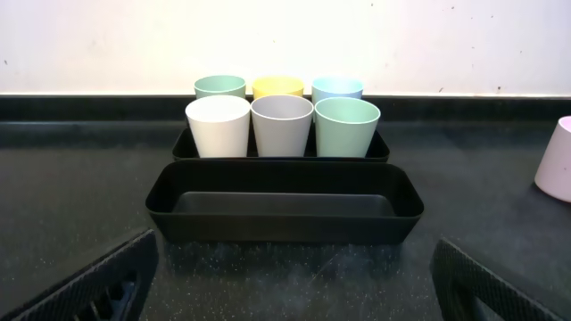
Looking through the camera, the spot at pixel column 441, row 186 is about 368 mm away.
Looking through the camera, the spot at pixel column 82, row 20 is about 434 mm away.
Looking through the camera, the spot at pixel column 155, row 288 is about 245 mm away.
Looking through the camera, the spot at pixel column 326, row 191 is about 344 mm away.
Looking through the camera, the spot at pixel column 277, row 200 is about 338 mm away.
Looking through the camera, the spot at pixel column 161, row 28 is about 440 mm away.
